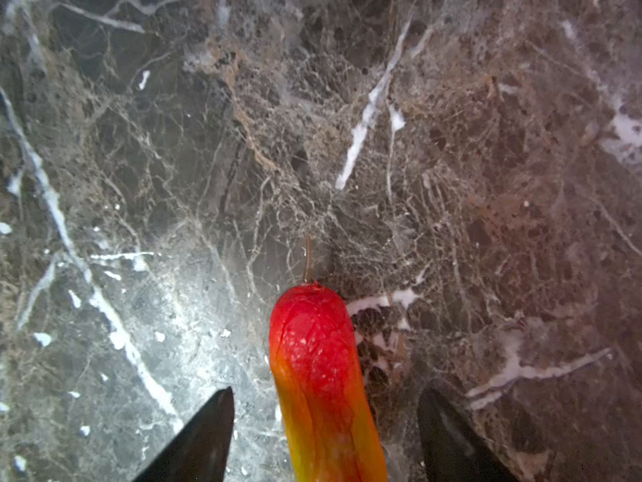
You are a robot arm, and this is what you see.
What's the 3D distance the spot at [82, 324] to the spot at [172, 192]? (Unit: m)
0.072 m
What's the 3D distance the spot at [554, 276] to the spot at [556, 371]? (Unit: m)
0.041 m
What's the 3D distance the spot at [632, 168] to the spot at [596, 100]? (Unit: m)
0.034 m
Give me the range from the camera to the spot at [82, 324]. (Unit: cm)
12.8 cm
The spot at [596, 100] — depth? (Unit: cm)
12.7 cm
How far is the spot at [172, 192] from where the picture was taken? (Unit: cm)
13.0 cm
